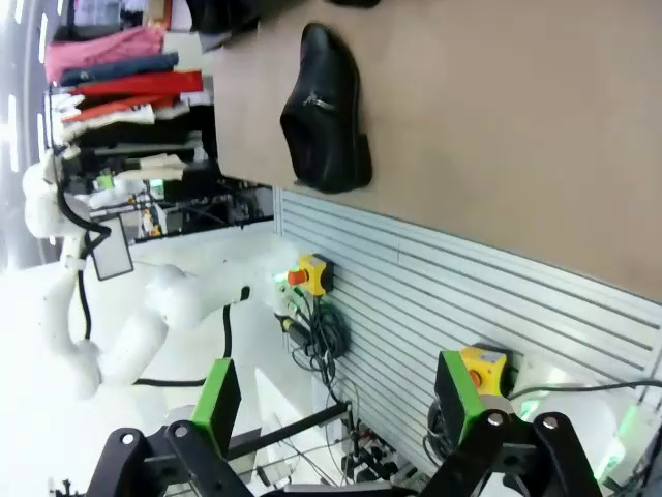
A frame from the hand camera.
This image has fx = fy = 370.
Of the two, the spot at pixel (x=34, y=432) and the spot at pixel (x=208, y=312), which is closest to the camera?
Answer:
The spot at pixel (x=208, y=312).
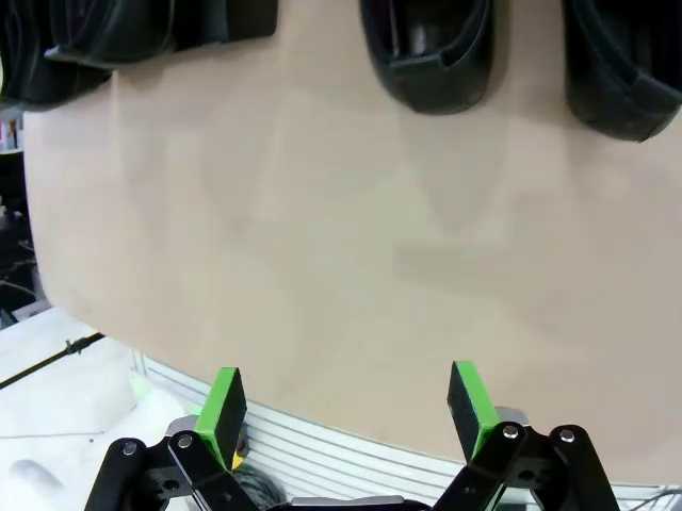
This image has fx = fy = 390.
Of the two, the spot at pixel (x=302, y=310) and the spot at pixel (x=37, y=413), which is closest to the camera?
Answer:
The spot at pixel (x=302, y=310).
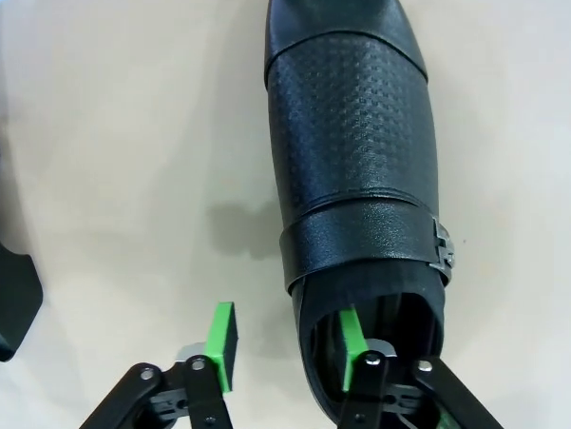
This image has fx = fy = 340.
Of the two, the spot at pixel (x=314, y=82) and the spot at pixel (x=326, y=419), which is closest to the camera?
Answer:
The spot at pixel (x=314, y=82).
